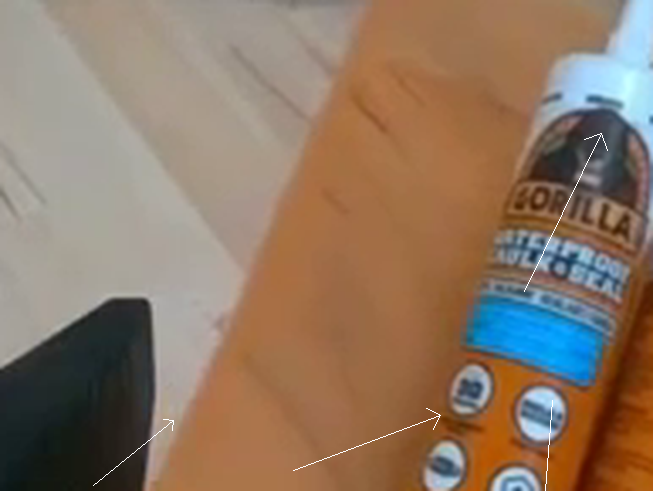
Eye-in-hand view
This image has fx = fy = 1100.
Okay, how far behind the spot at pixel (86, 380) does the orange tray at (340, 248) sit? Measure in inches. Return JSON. {"result_in": 13.2}
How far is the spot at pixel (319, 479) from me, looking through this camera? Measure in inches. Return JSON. {"result_in": 15.4}
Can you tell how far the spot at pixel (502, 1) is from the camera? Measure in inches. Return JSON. {"result_in": 16.0}
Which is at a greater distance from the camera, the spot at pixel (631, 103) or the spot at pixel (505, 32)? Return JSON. {"result": "spot at pixel (505, 32)"}
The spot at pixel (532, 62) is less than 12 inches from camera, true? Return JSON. {"result": false}
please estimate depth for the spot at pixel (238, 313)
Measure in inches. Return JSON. {"result_in": 16.0}
